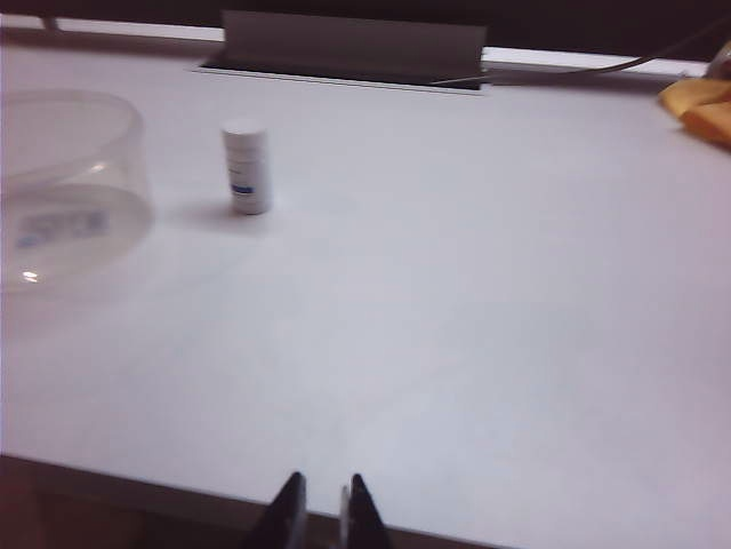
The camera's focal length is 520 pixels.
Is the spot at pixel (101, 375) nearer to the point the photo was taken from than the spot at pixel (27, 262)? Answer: Yes.
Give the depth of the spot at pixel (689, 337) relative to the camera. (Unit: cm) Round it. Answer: ~30 centimetres.
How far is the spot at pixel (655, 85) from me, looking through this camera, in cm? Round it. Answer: ~68 centimetres.
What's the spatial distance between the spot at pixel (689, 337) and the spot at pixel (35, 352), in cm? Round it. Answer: ~36 centimetres.
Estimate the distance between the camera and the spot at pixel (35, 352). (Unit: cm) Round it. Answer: ~28 centimetres.
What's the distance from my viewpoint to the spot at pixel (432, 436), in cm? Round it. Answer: ~24 centimetres.
